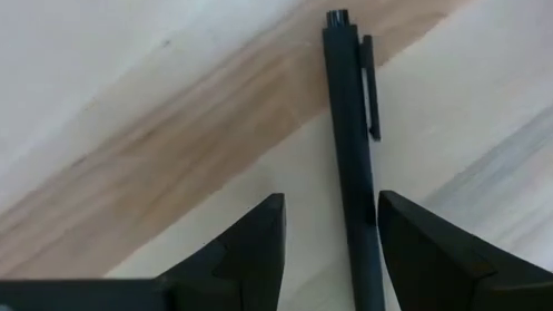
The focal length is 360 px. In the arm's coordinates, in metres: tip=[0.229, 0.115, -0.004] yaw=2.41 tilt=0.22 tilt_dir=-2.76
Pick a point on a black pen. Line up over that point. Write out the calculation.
Black pen: pixel (349, 52)
Spot straight below the gripper: (326, 201)
Error right in the image ~ 0.005 m
Error up in the image ~ 0.045 m
Image right, in the arm's axes = (cos(yaw), sin(yaw)) = (cos(2.41), sin(2.41)) = (-0.744, 0.668)
Image up, in the arm's axes = (-sin(yaw), cos(yaw)) = (-0.668, -0.744)
Move = error right * image right + error up * image up = 0.005 * (-0.744, 0.668) + 0.045 * (-0.668, -0.744) = (-0.034, -0.030) m
Goal = tip + move = (0.229, 0.115) + (-0.034, -0.030) = (0.195, 0.085) m
Distance to move = sqrt((-0.034)**2 + (-0.030)**2) = 0.045 m
Lined up to begin with (within 0.02 m)? 0.045 >= 0.02, so no
